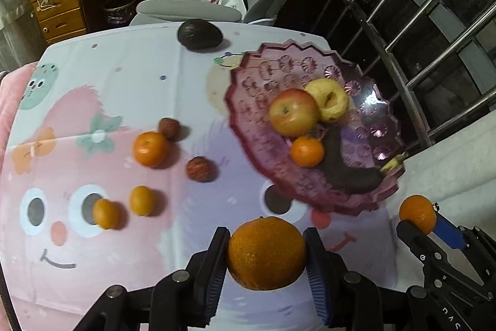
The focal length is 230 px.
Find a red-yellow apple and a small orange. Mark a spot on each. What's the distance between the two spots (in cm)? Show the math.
Red-yellow apple: pixel (293, 112), depth ≈ 28.3 cm
Small orange: pixel (306, 149), depth ≈ 28.8 cm
Gap across the image ≈ 5.0 cm
Depth gap = 28.8 − 28.3 = 0.5 cm
Total distance = √(gap across the image² + depth gap²) = √(5.0² + 0.5²) = 5.0 cm
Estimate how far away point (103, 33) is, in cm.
31.1
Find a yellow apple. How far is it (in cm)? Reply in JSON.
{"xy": [330, 97], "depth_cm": 31.0}
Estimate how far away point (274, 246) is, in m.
0.093
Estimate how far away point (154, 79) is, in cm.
30.8
